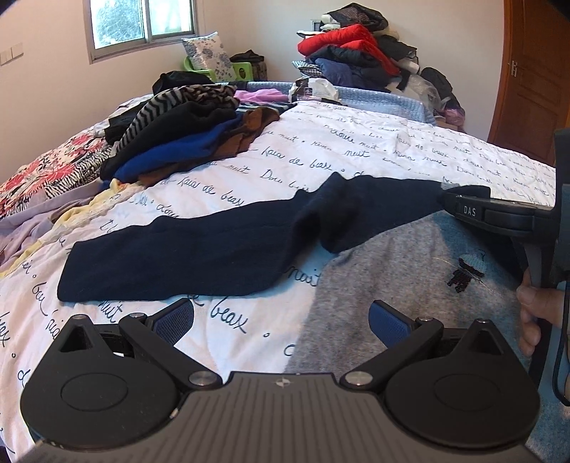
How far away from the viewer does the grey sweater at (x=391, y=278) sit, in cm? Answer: Approx. 22.3 centimetres
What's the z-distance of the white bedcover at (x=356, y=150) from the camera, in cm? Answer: Approx. 42.1 centimetres
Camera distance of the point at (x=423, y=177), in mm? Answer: Approx. 357 millimetres
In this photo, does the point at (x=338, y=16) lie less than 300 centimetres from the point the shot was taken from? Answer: Yep
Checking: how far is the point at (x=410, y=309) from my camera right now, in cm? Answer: Approx. 19.4 centimetres
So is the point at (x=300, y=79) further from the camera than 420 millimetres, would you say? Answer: Yep
